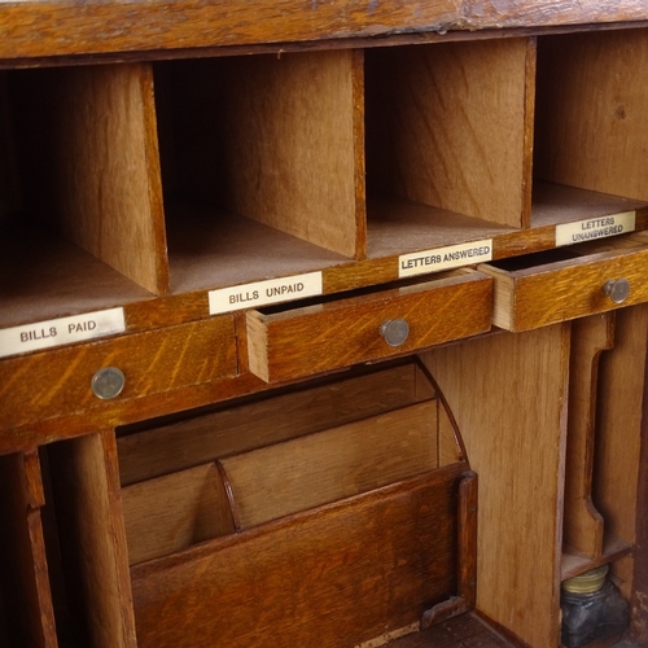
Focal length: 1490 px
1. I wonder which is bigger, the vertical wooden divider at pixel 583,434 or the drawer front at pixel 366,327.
vertical wooden divider
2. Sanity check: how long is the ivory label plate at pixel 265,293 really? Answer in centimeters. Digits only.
5.2
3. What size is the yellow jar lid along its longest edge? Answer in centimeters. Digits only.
2.8
